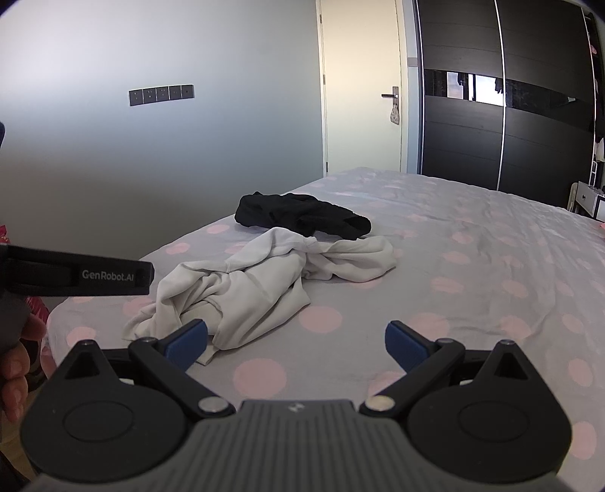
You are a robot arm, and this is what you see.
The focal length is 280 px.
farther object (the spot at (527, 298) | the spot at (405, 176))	the spot at (405, 176)
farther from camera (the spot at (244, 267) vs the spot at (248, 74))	the spot at (248, 74)
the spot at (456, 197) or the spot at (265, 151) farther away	the spot at (265, 151)
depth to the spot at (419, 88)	1.88 m
